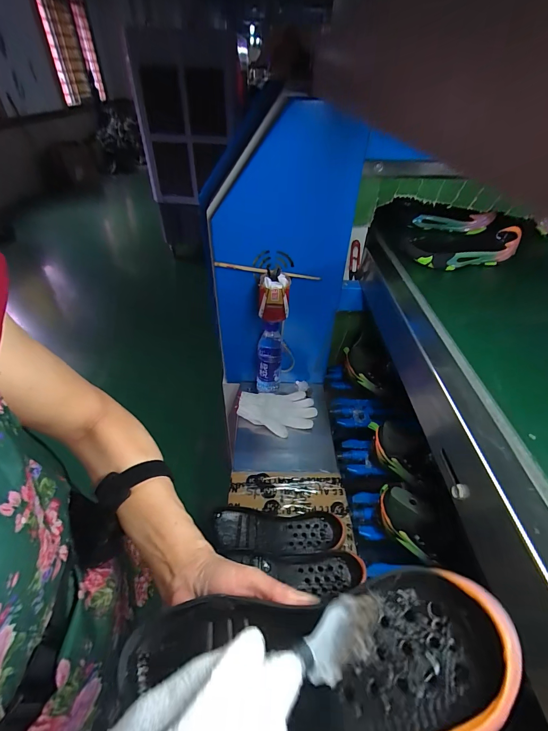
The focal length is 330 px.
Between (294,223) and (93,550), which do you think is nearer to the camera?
(93,550)

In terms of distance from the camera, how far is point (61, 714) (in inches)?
10.22

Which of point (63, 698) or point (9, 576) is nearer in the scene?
point (9, 576)

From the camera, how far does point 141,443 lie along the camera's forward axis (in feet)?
1.21

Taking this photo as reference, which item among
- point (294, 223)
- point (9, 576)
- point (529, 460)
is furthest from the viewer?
point (294, 223)

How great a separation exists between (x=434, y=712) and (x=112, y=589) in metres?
0.30

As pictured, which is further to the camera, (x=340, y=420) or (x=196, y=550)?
(x=340, y=420)

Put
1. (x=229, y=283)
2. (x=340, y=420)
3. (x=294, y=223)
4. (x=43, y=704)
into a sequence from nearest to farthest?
(x=43, y=704) < (x=294, y=223) < (x=229, y=283) < (x=340, y=420)

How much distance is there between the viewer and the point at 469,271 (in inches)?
25.36

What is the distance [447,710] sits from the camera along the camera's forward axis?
6.95 inches

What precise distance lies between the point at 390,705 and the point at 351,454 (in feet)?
2.01

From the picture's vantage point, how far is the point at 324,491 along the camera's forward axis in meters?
0.68

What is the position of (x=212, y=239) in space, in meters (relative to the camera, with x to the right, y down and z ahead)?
(-0.136, -0.277, 0.715)

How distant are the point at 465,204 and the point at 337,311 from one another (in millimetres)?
324

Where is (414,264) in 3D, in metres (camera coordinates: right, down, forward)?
(0.276, -0.198, 0.640)

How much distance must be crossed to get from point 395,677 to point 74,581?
299 millimetres

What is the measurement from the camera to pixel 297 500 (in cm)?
67.0

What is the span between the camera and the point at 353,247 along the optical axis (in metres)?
0.70

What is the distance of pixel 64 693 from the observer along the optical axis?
265 mm

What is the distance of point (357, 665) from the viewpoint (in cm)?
20.4

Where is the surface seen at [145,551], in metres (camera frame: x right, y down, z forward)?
(-0.123, 0.178, 0.312)

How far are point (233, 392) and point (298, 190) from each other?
560 millimetres

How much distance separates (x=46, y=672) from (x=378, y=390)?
0.80 m
